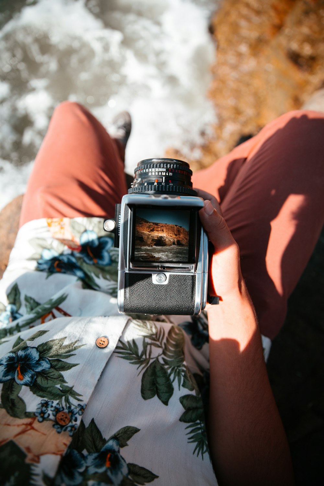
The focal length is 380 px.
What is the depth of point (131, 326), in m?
0.511
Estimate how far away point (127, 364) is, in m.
0.480
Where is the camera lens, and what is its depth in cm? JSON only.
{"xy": [162, 177], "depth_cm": 46.4}
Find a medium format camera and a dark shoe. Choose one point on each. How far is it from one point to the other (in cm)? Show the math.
Medium format camera: at (161, 241), depth: about 44.0 cm
Dark shoe: at (122, 127), depth: about 101.7 cm
Difference in the image plane: about 32.9 cm
Depth difference = 101.7 - 44.0 = 57.7 cm
Distance = sqrt(difference in the image plane^2 + depth difference^2) = sqrt(32.9^2 + 57.7^2) = 66.4 cm
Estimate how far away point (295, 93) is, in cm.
113.1
